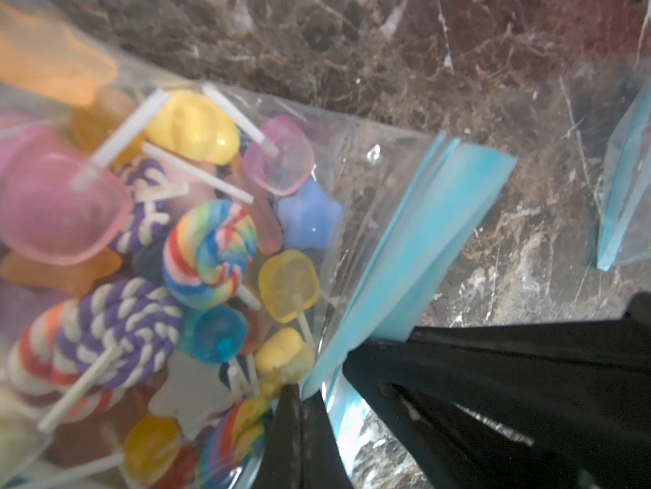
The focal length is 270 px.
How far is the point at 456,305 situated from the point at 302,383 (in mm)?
103

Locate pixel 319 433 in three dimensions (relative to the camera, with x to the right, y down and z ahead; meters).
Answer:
(-0.002, 0.046, 0.072)

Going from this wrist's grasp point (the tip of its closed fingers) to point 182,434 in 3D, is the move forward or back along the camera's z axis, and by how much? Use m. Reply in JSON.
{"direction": "back", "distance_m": 0.021}

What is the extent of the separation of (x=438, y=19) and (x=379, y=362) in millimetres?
135

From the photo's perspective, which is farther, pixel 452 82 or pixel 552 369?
pixel 452 82

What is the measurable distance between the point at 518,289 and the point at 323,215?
0.15 metres

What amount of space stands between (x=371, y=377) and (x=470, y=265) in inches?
3.75

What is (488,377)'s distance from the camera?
0.07 m

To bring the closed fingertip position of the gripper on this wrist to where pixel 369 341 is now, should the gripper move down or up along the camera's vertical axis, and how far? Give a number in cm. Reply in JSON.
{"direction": "up", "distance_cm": 1.9}

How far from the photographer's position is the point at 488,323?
176 mm

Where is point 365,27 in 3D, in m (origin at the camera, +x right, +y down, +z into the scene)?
(0.015, -0.078, 0.107)

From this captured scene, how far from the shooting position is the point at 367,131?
112 mm

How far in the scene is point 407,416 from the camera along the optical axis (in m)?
0.09

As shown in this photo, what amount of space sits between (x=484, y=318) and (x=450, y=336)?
0.340 ft

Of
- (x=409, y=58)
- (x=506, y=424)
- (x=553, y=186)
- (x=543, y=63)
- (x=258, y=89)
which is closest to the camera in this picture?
(x=506, y=424)

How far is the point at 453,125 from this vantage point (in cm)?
13.8

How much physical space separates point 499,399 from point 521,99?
15.9cm

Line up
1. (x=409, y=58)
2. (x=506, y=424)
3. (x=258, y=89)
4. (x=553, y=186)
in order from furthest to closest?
(x=553, y=186), (x=409, y=58), (x=258, y=89), (x=506, y=424)

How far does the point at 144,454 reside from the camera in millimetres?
69

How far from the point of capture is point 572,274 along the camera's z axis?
224 millimetres

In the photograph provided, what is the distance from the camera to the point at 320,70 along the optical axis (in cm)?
9.9

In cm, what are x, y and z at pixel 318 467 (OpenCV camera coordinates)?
(-0.2, 4.7, 6.2)

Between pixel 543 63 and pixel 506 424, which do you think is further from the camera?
pixel 543 63

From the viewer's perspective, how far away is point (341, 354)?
0.10 meters

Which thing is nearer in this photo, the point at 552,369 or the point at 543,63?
the point at 552,369

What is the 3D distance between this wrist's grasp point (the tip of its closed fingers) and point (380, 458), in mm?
81

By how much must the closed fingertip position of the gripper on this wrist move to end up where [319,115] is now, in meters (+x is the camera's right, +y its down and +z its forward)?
(0.007, -0.095, 0.006)
